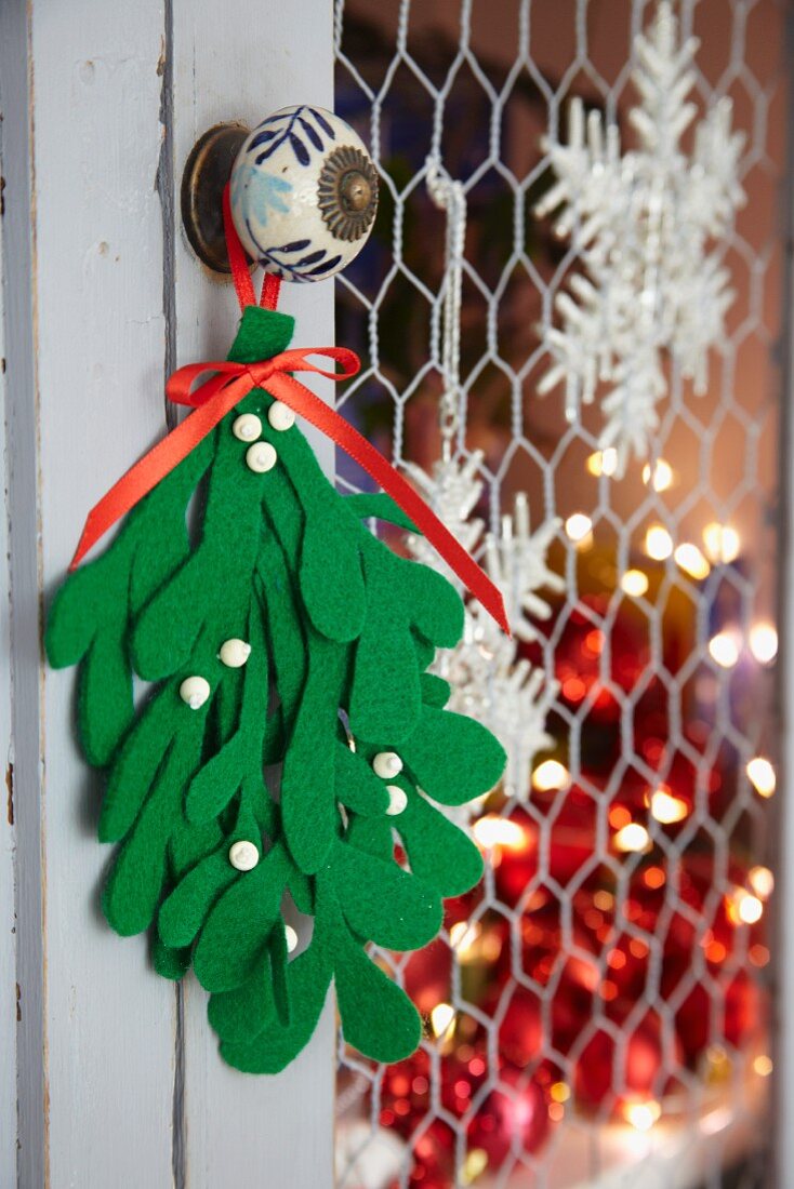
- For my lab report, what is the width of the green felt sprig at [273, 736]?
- 3.7 inches
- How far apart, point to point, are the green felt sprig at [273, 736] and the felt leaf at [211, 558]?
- 2.0 inches
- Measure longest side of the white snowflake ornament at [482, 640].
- 4.3 inches
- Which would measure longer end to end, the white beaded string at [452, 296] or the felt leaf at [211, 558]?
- The white beaded string
